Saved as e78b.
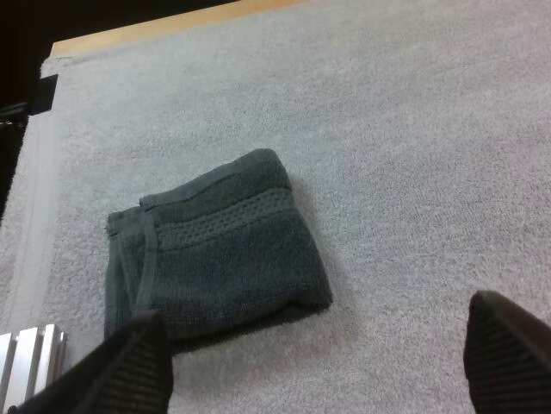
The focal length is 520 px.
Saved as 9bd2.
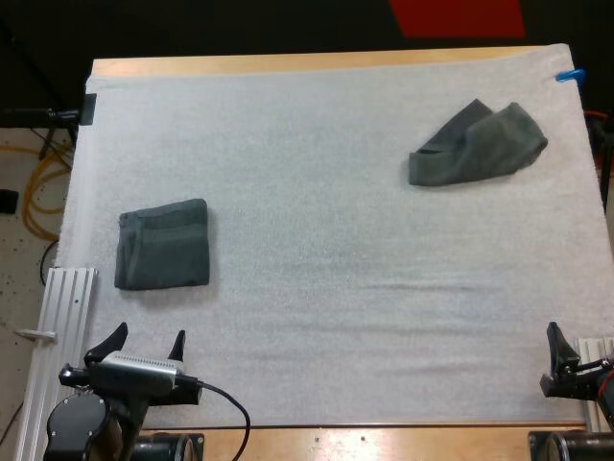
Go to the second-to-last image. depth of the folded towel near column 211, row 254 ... 34 centimeters.
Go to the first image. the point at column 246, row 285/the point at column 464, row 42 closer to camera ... The point at column 246, row 285.
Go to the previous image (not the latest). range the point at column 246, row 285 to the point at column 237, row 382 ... 6 centimeters.
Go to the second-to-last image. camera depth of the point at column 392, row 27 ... 52 centimeters.
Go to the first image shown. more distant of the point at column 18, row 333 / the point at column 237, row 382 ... The point at column 18, row 333.
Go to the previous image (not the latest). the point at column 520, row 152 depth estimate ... 39 centimeters.
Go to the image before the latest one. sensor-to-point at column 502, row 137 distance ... 41 centimeters.
